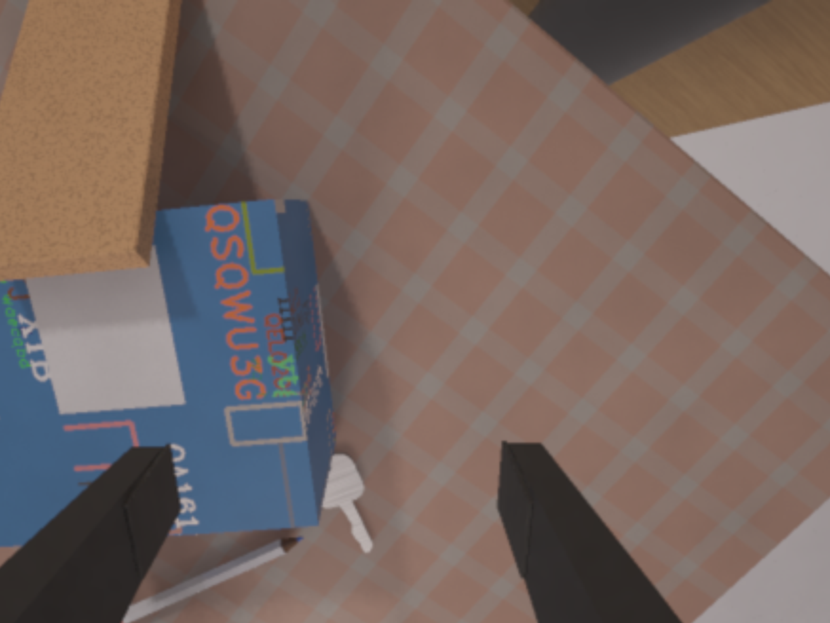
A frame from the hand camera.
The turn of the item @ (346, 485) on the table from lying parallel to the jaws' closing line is 68°.
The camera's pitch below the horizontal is 78°.
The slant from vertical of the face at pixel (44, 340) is 90°.
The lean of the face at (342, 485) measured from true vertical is 90°.
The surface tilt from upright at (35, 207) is 53°.
